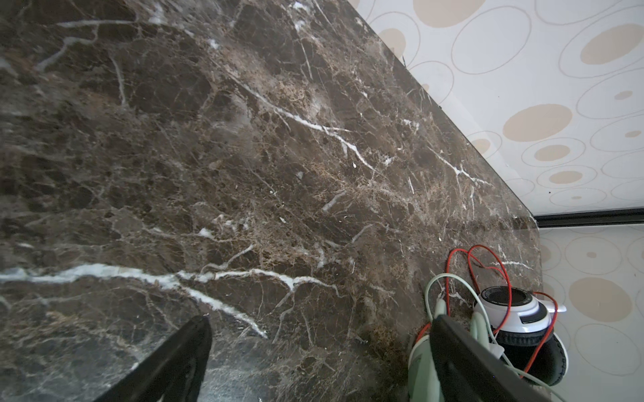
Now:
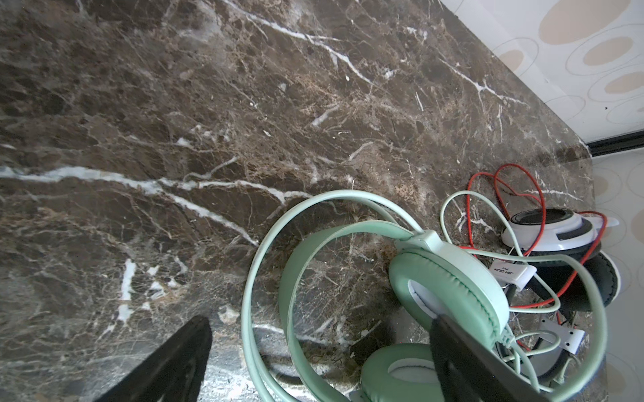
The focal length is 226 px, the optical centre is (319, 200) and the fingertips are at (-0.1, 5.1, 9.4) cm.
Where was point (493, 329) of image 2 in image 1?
out of view
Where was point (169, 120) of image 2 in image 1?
[194, 210]
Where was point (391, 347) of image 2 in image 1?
out of view
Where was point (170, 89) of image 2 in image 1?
[198, 179]
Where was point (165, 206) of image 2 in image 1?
[179, 301]
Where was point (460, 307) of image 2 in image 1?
out of view
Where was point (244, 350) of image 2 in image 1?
out of view
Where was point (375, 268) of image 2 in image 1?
[369, 350]
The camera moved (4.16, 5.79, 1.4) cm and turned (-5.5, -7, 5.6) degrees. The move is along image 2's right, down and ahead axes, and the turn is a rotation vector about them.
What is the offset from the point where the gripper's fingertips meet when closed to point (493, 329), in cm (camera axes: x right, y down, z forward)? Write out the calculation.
Same point in image 1: out of view, so can't triangulate
Depth by eye ≈ 17.6 cm
Right of the camera ≈ 13.6 cm
Down from the camera ≈ 9.4 cm
Offset = (right, down, depth) - fingertips = (13.6, 9.4, 17.6) - (-0.1, 5.1, 9.4) = (13.7, 4.3, 8.2) cm
Would closing now pinch that exact spot? no
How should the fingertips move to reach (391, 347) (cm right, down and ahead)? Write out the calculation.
Same point in image 1: out of view, so can't triangulate
Depth by eye ≈ 21.5 cm
Right of the camera ≈ 6.9 cm
Down from the camera ≈ 13.1 cm
Offset = (right, down, depth) - fingertips = (6.9, 13.1, 21.5) - (-0.1, 5.1, 9.4) = (7.0, 8.0, 12.1) cm
Would closing now pinch that exact spot? no
